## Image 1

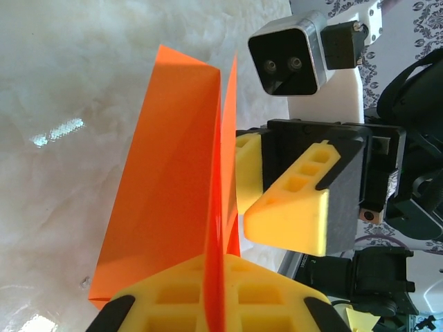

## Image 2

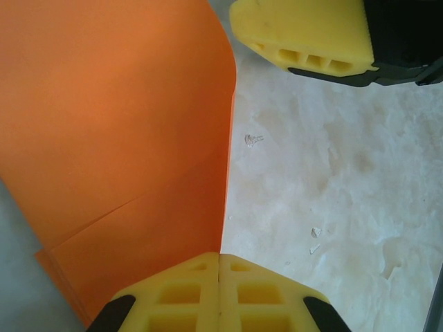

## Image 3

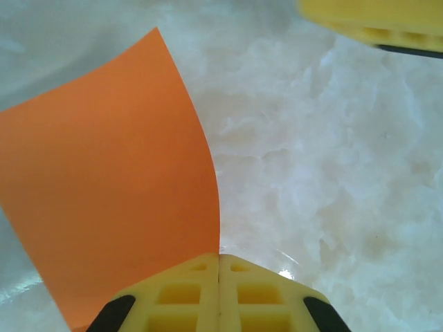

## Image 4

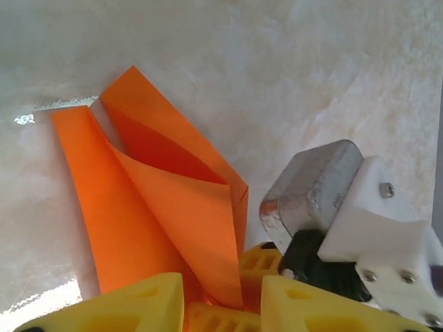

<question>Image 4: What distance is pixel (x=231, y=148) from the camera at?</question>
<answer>21.0 centimetres.</answer>
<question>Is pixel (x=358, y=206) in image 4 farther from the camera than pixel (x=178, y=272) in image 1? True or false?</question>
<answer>True.</answer>
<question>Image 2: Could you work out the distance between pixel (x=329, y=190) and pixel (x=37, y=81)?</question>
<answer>17.1 centimetres.</answer>
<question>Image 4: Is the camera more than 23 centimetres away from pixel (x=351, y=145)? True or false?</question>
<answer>False.</answer>
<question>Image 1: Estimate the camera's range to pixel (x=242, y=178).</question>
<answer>15.2 centimetres.</answer>
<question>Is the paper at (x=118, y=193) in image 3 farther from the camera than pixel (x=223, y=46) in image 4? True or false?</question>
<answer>False.</answer>
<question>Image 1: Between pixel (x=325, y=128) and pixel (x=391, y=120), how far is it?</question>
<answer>6.5 centimetres.</answer>
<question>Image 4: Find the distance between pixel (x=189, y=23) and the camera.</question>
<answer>17.6 centimetres.</answer>
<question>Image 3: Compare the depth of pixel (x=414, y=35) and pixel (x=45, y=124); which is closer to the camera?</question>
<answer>Pixel (x=414, y=35).</answer>
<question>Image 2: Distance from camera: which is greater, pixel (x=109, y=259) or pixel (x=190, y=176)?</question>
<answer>Pixel (x=190, y=176).</answer>
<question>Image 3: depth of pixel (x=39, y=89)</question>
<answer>13.6 centimetres.</answer>
